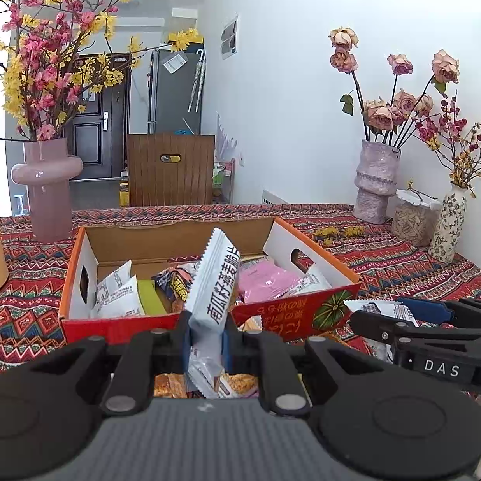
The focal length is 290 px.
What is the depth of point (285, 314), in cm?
28.3
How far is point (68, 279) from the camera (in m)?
0.273
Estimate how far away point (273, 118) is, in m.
1.541
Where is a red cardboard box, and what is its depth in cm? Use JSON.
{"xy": [116, 326], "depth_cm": 23.1}
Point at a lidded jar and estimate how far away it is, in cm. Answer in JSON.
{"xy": [413, 217], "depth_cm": 59.7}
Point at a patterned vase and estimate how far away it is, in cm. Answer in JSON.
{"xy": [447, 225], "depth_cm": 50.5}
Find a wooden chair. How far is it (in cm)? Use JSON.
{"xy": [171, 170], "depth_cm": 125.0}
